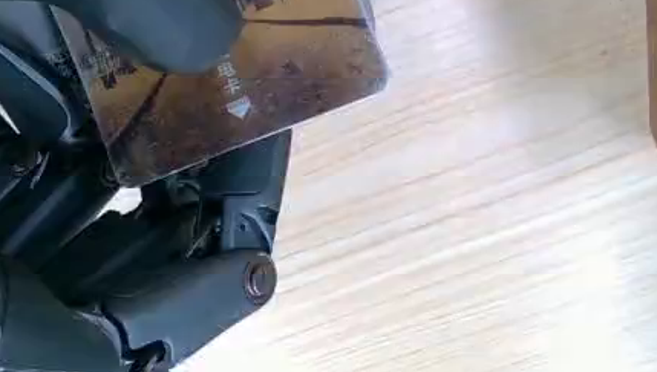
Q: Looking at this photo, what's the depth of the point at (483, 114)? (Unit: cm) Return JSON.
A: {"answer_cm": 21.8}
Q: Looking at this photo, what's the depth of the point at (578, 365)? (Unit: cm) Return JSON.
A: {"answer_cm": 33.2}
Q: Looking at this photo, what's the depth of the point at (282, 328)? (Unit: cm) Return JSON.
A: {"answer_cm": 27.0}
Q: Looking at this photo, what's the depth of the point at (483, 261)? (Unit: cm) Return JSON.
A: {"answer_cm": 26.7}
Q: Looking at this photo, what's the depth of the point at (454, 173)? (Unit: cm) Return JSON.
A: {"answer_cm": 23.2}
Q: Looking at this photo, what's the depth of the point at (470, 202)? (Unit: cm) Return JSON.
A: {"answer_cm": 24.4}
